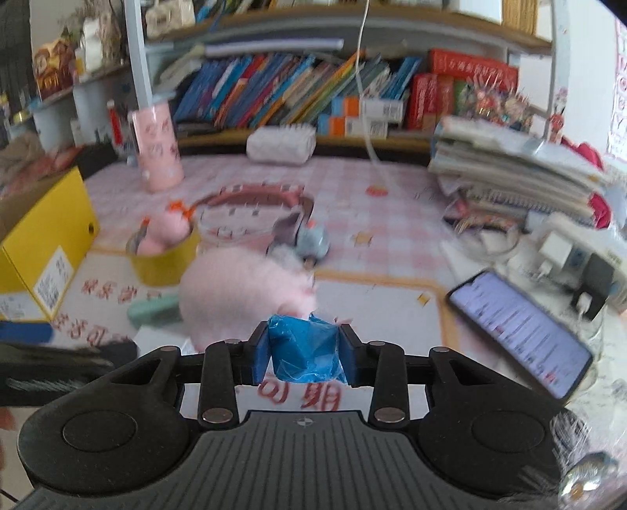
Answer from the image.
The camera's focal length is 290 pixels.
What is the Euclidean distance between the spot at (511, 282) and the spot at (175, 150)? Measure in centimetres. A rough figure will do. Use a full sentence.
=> Measured in 3D, the distance from the spot at (511, 282) to the spot at (175, 150) is 55 cm.
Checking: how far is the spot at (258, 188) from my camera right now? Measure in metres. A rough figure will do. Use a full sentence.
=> In this image, the depth of the spot at (258, 188) is roughly 0.46 m.
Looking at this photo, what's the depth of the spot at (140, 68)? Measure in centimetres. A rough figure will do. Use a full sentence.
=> The depth of the spot at (140, 68) is 51 cm.
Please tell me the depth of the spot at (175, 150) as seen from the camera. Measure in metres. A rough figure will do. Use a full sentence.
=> The spot at (175, 150) is at a depth of 0.48 m.
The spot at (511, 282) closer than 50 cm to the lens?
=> Yep
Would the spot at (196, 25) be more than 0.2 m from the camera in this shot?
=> Yep
